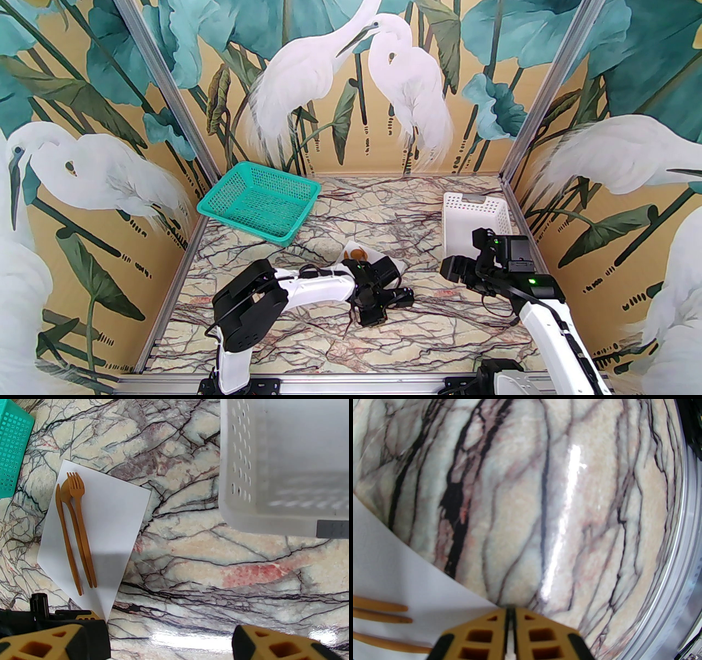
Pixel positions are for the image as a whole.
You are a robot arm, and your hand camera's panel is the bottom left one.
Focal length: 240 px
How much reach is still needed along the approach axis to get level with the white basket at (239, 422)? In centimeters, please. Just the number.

13.4

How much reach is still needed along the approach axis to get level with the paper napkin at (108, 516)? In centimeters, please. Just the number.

21.2

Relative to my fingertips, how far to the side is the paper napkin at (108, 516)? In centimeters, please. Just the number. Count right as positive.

-7.1

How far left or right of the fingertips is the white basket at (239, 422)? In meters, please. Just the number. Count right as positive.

0.060

